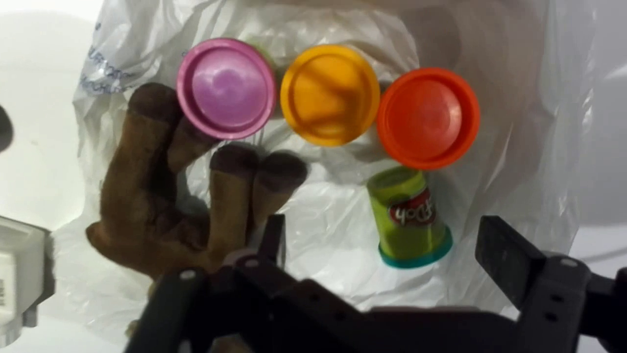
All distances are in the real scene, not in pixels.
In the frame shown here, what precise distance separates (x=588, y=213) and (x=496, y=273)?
0.18 metres

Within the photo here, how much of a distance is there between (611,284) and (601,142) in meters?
0.18

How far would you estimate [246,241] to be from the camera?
0.846ft

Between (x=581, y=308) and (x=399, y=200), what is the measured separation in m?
0.14

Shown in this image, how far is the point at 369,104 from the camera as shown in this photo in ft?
0.60

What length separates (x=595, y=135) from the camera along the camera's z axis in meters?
0.24

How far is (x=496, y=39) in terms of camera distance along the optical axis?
202 millimetres

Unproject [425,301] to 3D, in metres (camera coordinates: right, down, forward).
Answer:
(0.090, 0.100, 0.293)

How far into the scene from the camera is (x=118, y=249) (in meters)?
0.23

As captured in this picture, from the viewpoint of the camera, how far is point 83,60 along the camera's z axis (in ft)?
0.76

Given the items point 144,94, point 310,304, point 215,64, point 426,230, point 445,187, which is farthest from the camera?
point 445,187

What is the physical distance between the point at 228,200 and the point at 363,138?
3.90 inches

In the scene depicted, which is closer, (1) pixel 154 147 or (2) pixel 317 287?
(2) pixel 317 287

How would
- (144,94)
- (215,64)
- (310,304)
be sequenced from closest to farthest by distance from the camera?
(310,304), (215,64), (144,94)

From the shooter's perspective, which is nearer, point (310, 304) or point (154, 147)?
point (310, 304)

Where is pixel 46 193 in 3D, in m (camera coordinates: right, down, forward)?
(-0.205, 0.011, 0.274)

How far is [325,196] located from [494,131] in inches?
4.72

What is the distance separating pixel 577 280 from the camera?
105mm

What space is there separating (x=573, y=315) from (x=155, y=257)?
21.5 centimetres

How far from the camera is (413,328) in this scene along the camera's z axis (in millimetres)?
89

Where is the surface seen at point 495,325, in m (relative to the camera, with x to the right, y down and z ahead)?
(0.045, 0.037, 0.090)

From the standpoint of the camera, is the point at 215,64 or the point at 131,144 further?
the point at 131,144

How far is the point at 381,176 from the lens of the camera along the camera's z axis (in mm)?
246
